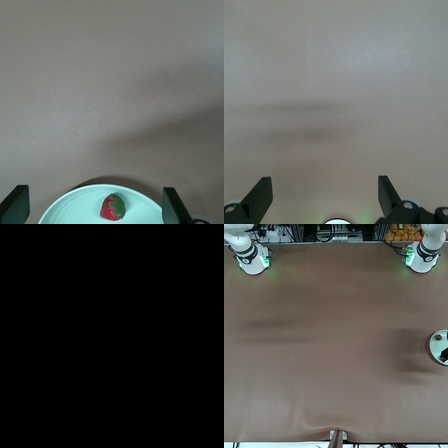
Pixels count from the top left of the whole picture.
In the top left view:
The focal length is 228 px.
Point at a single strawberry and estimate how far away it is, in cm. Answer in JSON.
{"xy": [113, 207], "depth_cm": 27.7}
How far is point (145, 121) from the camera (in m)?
0.30
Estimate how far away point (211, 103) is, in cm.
28.8
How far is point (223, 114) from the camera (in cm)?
28.7
